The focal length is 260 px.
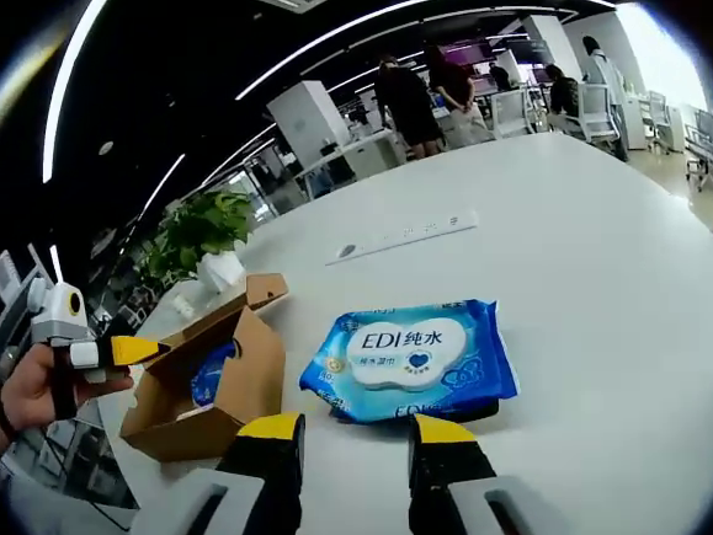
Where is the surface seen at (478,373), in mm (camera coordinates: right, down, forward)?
(87, 74, 159)

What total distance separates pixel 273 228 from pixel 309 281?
2.293 ft

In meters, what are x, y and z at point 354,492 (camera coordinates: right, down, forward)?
(-0.002, 0.177, 0.149)

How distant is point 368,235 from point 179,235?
0.52m

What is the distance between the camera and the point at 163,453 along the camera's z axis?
0.737 ft

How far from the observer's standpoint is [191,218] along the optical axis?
60.0cm

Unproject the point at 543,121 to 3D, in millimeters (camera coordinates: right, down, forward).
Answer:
(2152, -1782, 2086)

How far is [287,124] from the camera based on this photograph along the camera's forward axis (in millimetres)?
4978

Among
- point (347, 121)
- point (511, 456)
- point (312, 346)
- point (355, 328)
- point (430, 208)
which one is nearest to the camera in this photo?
point (511, 456)

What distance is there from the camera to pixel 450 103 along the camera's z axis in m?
2.13

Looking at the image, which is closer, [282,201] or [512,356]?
[512,356]

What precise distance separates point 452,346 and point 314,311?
24.7cm

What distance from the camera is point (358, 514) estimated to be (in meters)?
0.13

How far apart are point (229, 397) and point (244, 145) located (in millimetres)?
6598

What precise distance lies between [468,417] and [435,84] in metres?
2.80

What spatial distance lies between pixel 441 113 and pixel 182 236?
285.7 cm

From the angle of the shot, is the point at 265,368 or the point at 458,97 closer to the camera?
the point at 265,368

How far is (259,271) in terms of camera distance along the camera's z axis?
0.70m

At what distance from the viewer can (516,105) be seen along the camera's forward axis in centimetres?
176.1

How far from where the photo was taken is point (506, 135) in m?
1.88

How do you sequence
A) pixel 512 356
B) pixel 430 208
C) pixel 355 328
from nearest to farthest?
pixel 512 356 → pixel 355 328 → pixel 430 208

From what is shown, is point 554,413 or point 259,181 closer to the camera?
point 554,413

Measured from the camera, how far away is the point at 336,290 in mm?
414
